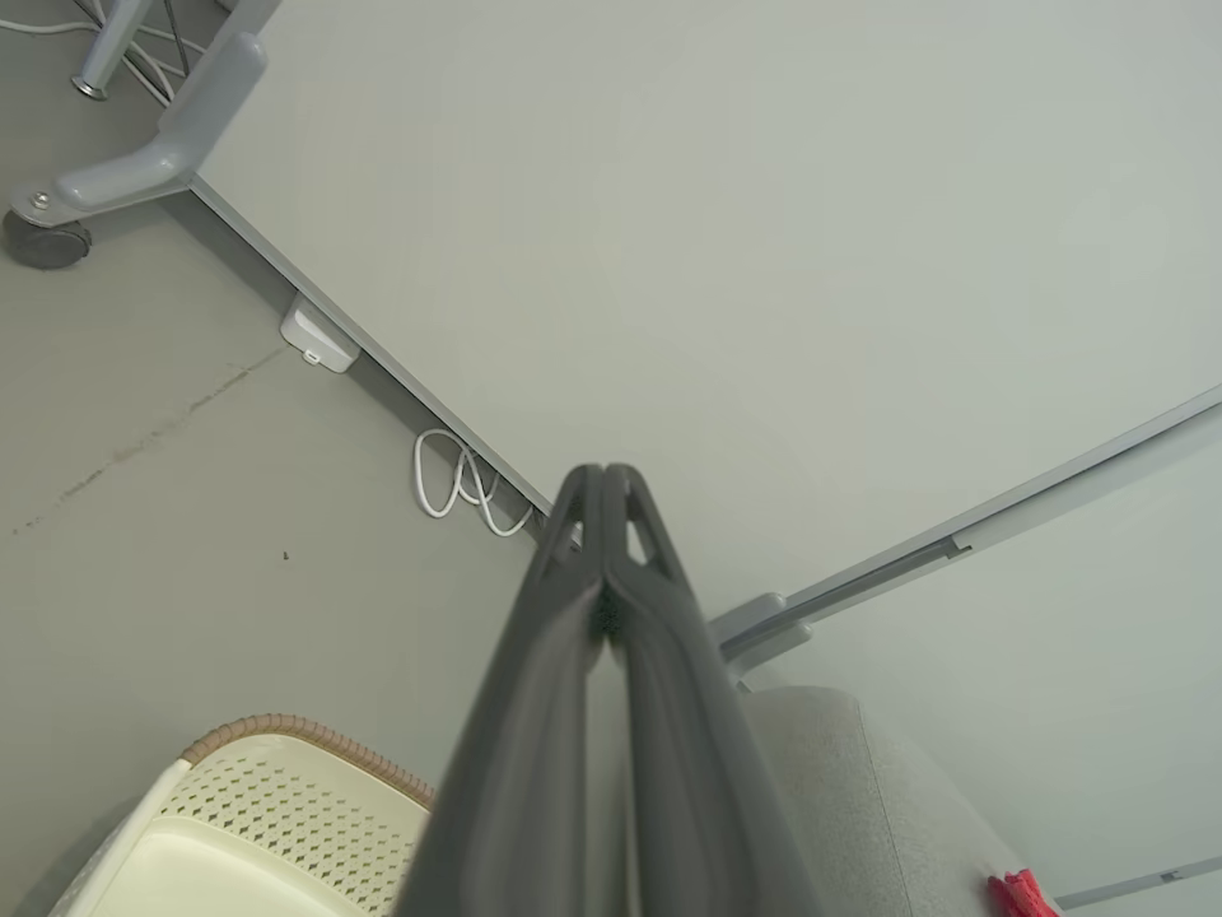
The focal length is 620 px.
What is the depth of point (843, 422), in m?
0.80
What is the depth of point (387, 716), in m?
0.61
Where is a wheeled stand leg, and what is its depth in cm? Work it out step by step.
Position in the image: (46, 240)
Edge pixels: (10, 252), (261, 73)
Span in the image = sqrt((261 - 10)**2 + (252 - 73)**2) = 308 px
Real span ~ 29.6 cm
Depth = focal length * real span / span in the image = 620 * 29.6 / 308 = 59.6 cm
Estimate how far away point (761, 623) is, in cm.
100.1
